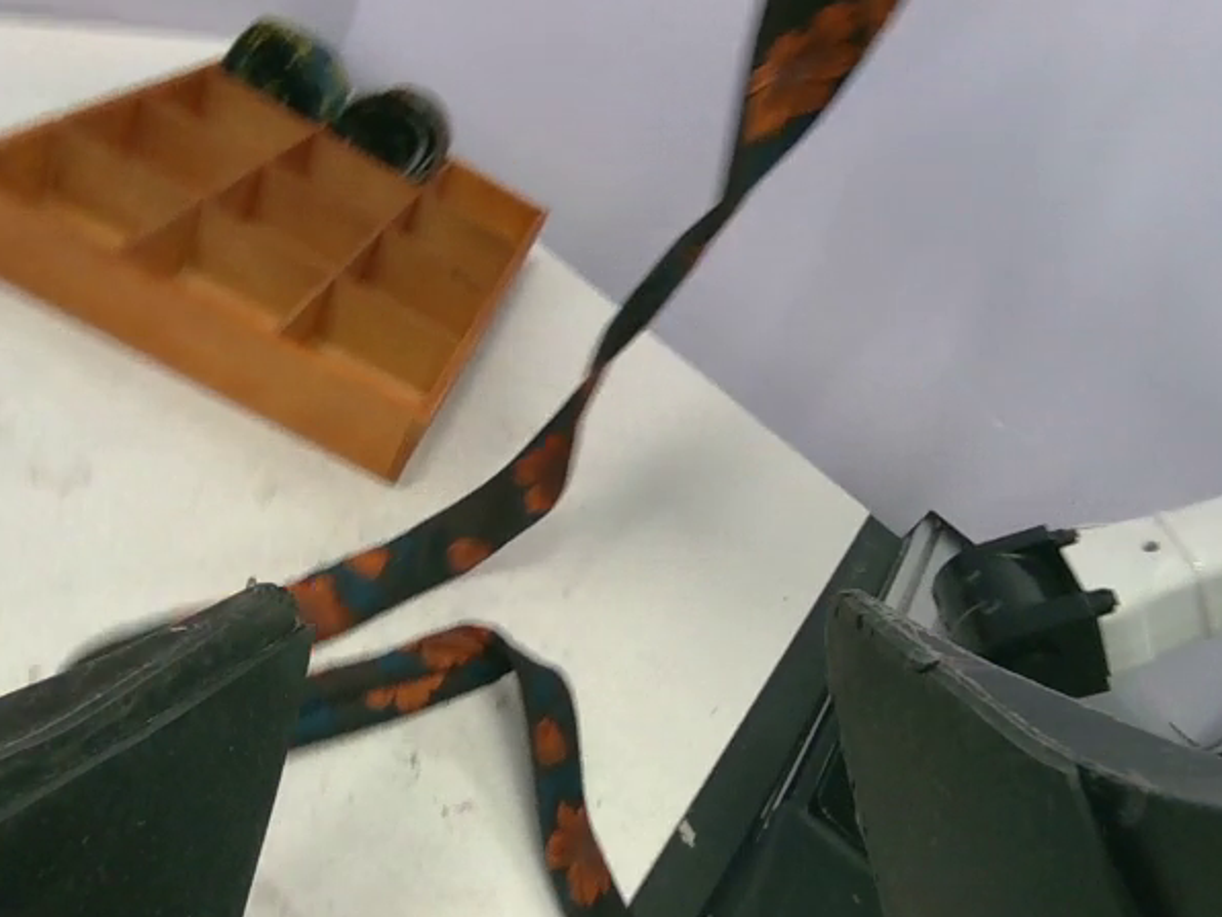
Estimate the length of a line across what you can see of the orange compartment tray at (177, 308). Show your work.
True size ≈ 26.1 cm
Edges: (40, 122), (473, 348)
Apparent size = √((473 - 40)² + (348 - 122)²) = 488 px
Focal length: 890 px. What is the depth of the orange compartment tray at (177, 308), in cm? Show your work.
Distance from the camera = focal length × true size / apparent size = 890 × 26.1 / 488 = 47.6 cm
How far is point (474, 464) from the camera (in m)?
0.53
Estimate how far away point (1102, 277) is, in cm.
66.9
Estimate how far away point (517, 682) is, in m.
0.41
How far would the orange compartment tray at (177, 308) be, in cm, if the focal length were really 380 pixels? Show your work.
Distance from the camera = focal length × true size / apparent size = 380 × 26.1 / 488 = 20.3 cm
